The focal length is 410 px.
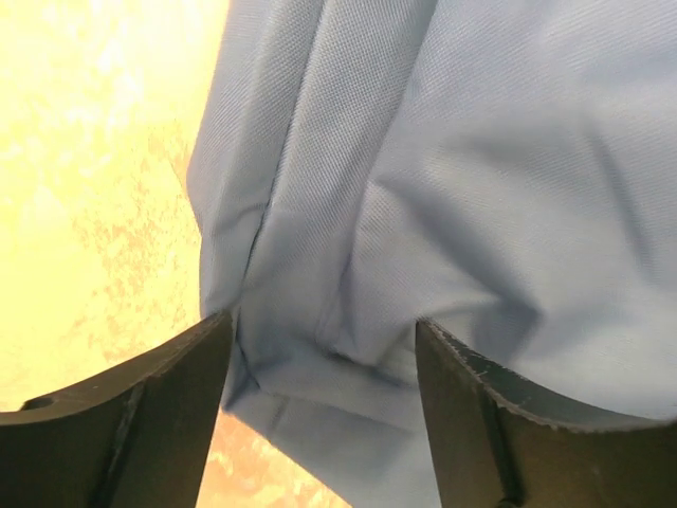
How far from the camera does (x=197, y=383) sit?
113 millimetres

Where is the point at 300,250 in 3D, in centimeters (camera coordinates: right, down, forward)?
(-1.6, -0.3, 15.1)

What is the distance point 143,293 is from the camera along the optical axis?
203mm

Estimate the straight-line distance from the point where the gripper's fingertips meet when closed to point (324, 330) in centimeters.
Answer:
2.0

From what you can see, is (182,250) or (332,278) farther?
(182,250)

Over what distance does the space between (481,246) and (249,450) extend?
6.21 inches

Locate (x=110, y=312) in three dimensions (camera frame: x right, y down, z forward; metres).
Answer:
(-0.118, 0.028, 0.206)

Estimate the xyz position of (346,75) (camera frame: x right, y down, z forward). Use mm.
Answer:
(0, -58, 130)

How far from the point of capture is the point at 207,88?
18.6cm

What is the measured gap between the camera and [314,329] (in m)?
0.167

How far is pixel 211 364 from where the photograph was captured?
0.410 ft

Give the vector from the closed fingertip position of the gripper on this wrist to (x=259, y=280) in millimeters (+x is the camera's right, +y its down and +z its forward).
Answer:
(-24, -16, 7)

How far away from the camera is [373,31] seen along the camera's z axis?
127 mm

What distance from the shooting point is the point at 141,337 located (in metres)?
0.206

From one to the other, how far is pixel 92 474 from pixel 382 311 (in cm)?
10.9

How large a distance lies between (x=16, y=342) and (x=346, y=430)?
17.7cm

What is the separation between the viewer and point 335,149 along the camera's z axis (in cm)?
13.8

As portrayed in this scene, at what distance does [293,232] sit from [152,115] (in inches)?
3.93

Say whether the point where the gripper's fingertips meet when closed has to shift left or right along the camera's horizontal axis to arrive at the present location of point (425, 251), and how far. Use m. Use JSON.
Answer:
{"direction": "right", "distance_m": 0.038}

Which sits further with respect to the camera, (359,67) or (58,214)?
(58,214)

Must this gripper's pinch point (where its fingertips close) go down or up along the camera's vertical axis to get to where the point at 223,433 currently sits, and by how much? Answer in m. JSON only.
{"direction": "down", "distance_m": 0.067}

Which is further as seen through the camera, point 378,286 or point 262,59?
point 378,286

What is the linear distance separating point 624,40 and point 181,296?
0.673ft

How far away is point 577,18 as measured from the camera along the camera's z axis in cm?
13.2

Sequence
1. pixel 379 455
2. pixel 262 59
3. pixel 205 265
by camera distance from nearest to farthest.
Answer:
pixel 262 59, pixel 205 265, pixel 379 455

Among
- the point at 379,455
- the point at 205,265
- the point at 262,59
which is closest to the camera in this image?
the point at 262,59
